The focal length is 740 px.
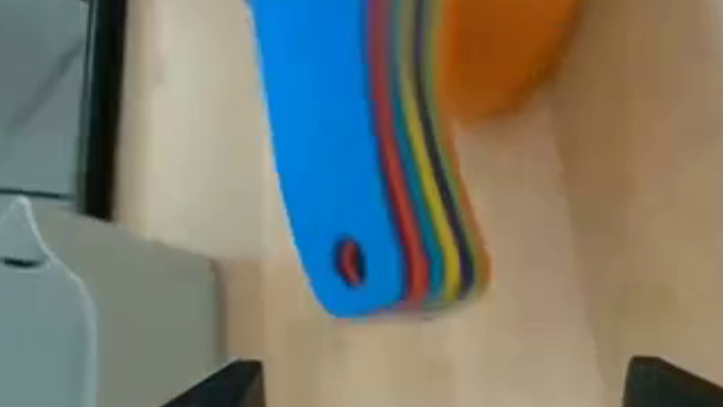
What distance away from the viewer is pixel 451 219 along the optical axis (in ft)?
0.46

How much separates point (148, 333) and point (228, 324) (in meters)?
0.04

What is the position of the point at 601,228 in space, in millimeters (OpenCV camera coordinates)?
(60, 6, 181)

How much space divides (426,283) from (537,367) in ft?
0.22

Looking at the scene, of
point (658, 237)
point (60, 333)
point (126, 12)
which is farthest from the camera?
point (126, 12)

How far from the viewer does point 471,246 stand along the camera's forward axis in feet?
0.47

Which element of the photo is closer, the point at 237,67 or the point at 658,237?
the point at 658,237

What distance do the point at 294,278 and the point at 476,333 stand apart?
0.10m

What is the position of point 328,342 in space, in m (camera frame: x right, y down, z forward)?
(-0.011, 0.049, 0.258)

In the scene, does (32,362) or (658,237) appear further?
(32,362)

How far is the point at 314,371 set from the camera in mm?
260

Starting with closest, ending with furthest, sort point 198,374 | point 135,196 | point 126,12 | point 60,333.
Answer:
point 198,374, point 60,333, point 135,196, point 126,12

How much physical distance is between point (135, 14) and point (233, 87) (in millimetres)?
162

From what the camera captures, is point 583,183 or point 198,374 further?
point 198,374

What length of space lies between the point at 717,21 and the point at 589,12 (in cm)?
3.8

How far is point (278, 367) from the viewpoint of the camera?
27.9 centimetres

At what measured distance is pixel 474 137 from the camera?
0.22 m

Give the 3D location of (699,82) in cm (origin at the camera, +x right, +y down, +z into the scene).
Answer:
(7.8, -2.8, 16.9)

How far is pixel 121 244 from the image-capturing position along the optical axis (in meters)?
0.29

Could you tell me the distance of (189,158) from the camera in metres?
0.38

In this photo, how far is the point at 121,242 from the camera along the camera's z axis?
0.29 m

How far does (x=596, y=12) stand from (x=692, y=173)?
5.6cm

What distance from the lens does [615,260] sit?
0.576ft
